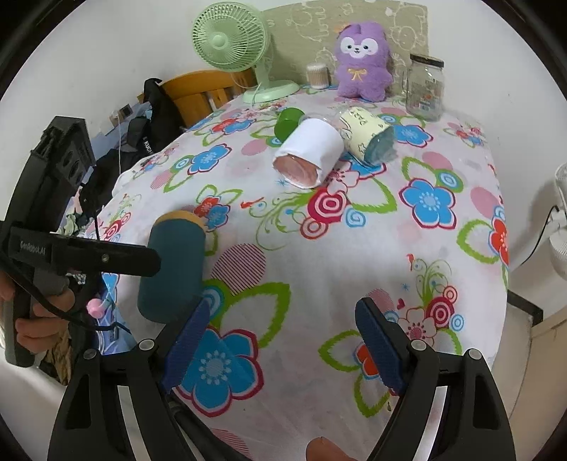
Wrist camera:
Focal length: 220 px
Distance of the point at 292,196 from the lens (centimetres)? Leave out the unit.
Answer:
26.6
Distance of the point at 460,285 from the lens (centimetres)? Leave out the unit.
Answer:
15.7
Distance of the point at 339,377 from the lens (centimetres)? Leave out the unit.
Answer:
14.4
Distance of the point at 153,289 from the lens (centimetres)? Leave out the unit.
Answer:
16.6
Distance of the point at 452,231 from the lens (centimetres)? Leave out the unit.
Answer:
19.0
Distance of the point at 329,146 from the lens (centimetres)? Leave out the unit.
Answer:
23.2
